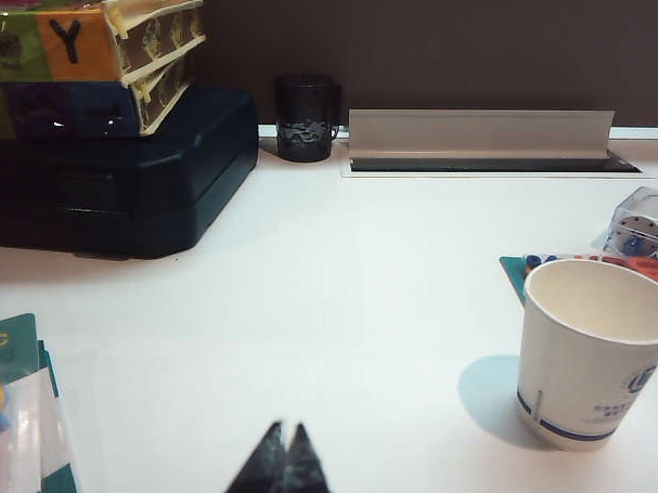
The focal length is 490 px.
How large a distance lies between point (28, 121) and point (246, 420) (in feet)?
1.071

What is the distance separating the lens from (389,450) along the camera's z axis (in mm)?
269

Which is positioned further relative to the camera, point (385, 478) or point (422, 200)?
point (422, 200)

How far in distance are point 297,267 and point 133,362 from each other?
0.509 ft

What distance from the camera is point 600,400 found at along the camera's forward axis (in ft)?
0.797

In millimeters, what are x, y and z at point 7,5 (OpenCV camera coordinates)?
(-265, -198, 406)

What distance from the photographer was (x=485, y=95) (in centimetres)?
69.8

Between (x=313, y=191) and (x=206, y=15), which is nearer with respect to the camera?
(x=313, y=191)

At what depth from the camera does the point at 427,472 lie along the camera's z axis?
25.7cm

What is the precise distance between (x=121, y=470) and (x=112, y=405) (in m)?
0.048

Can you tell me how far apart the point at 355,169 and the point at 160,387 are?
399mm

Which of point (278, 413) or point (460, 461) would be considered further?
point (278, 413)

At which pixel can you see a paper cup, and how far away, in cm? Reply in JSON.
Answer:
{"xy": [591, 354], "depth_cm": 22.8}

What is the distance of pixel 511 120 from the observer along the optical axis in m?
0.686

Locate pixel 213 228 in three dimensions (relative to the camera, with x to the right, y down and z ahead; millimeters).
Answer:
(-115, -18, 491)

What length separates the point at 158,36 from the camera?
1.550ft

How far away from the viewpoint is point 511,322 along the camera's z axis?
365 mm

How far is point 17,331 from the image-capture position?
301 mm
